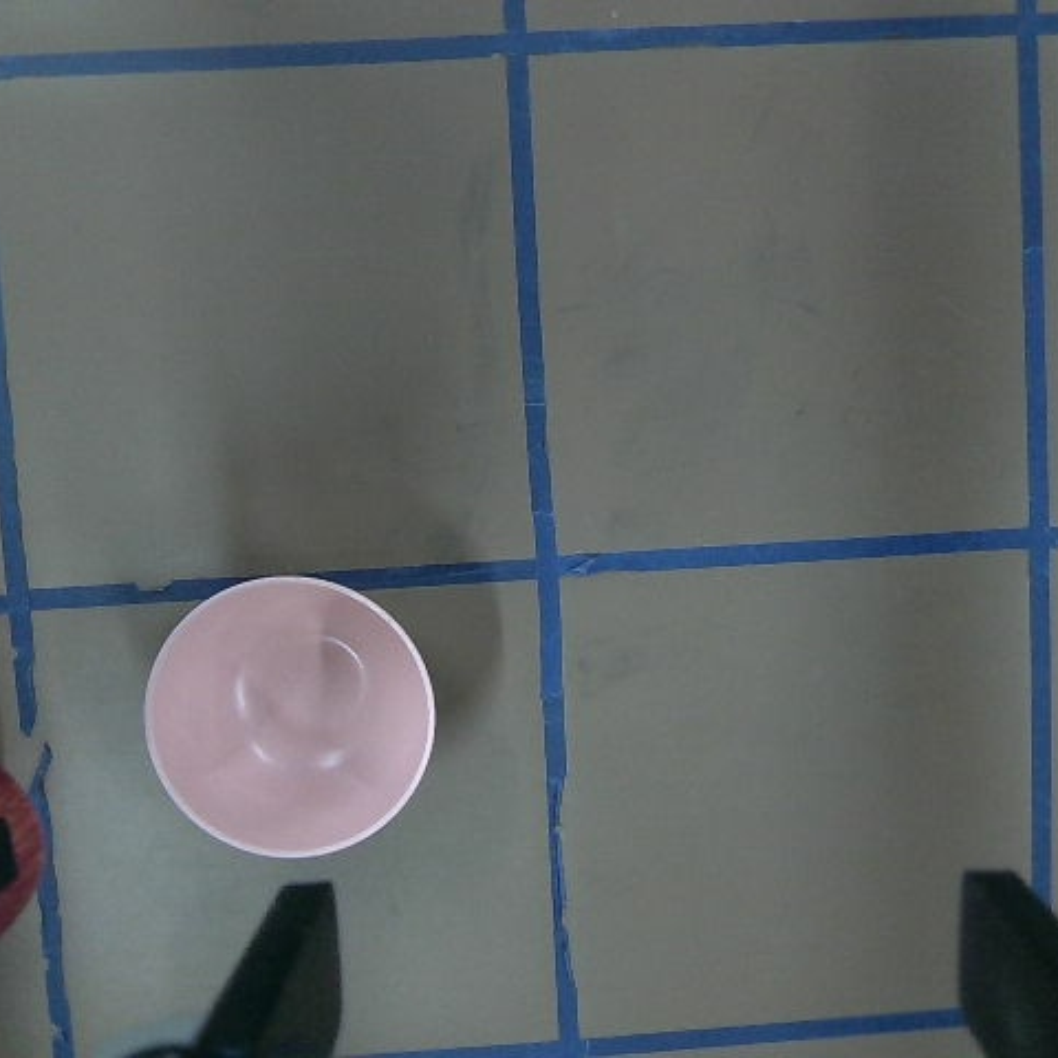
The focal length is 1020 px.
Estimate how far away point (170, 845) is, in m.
0.489
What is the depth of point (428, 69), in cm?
46.2
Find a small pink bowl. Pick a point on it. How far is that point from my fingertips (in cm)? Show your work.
Where the fingertips would meet: pixel (642, 901), depth: about 16.0 cm
Small pink bowl: pixel (289, 695), depth: about 48.4 cm
Forward = object depth - fingertip depth = 48.4 - 16.0 = 32.4 cm
Right of the fingertips: about -14.2 cm
Down from the fingertips: about 1.9 cm
Straight-line distance = sqrt(forward^2 + right^2 + down^2) = sqrt(32.4^2 + (-14.2)^2 + 1.9^2) = 35.4 cm
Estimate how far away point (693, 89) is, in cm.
46.8
